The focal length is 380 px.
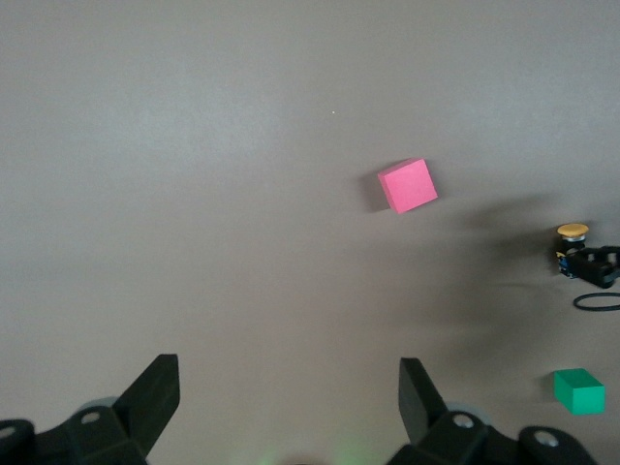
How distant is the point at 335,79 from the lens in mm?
550

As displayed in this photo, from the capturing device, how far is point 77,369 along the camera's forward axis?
2.195 ft

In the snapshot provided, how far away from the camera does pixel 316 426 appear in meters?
0.680

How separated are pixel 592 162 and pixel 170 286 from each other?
0.694 metres

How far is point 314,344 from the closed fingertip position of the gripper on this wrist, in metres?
0.495

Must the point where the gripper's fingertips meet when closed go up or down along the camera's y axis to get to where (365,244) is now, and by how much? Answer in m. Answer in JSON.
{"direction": "up", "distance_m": 0.050}

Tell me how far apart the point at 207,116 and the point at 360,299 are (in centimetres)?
37.7

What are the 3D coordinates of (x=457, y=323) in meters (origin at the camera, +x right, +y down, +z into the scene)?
(0.243, 0.145, 0.628)

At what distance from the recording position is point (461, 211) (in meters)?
0.587

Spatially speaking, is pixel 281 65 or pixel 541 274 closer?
pixel 281 65

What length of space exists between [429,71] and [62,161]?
58.0 centimetres

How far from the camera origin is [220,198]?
1.947 feet

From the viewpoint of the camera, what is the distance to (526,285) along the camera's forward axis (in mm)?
610

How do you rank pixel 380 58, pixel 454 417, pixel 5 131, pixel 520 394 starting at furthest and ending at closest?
pixel 520 394
pixel 5 131
pixel 380 58
pixel 454 417

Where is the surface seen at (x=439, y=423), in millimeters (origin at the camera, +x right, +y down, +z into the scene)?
(36, 53, 106)

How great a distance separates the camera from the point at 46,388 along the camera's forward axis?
67.9 centimetres

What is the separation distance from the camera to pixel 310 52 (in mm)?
543

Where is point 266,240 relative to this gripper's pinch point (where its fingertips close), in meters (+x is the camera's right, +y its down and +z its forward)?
(-0.064, -0.056, 0.442)

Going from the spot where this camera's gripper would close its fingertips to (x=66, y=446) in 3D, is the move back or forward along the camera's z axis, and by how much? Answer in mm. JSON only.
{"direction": "back", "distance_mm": 68}

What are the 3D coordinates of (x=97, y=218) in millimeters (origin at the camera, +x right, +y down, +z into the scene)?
(-351, -30, 607)

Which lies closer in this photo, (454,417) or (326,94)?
(454,417)

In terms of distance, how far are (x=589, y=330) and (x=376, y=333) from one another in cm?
35.7

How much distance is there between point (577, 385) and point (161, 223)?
725mm

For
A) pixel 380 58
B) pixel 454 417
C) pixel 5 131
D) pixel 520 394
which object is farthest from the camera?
pixel 520 394

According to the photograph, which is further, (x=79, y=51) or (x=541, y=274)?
(x=541, y=274)

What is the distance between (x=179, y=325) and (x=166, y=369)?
0.546 meters

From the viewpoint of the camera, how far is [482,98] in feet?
1.802
